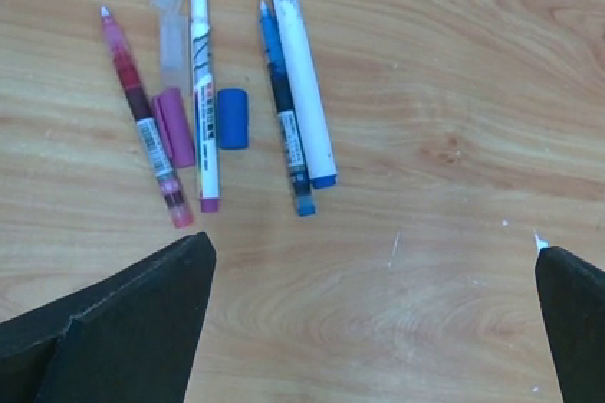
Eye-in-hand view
Would the hand remain short of the purple cap @ (170, 115) following a 200 mm forward move along its axis?
[1] No [2] Yes
Answer: [1] No
Would the hand remain short of the blue cap @ (230, 98) following a 240 mm forward move along its axis?
[1] No [2] Yes
Answer: [1] No
does the tool need to go right to center on the blue cap @ (230, 98)
[1] Yes [2] No
Answer: [2] No
